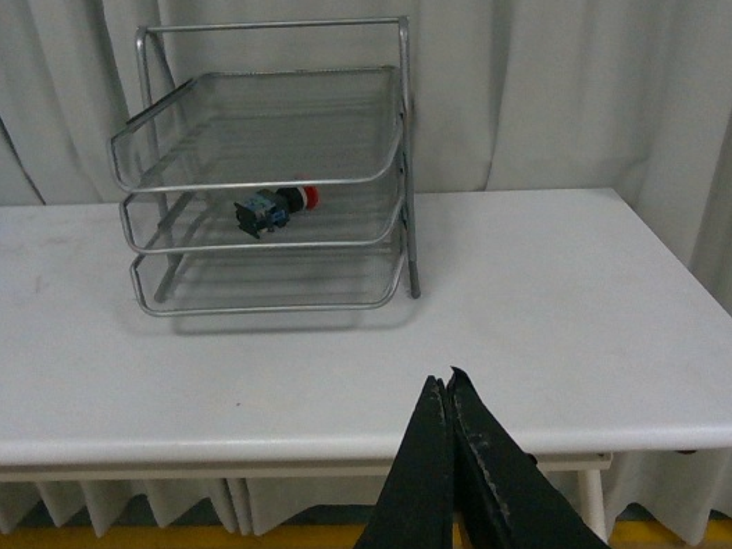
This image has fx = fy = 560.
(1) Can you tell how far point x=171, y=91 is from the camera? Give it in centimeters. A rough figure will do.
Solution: Close to 64 centimeters.
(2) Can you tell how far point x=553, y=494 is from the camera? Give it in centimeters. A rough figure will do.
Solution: Close to 7 centimeters.
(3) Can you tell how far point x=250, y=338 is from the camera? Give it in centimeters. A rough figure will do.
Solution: Close to 54 centimeters.
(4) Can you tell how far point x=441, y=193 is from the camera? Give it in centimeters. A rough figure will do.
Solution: Close to 80 centimeters.
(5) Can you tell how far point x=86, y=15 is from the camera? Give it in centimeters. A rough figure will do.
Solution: Close to 67 centimeters.
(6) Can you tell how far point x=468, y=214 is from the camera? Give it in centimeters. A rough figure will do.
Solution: Close to 74 centimeters.
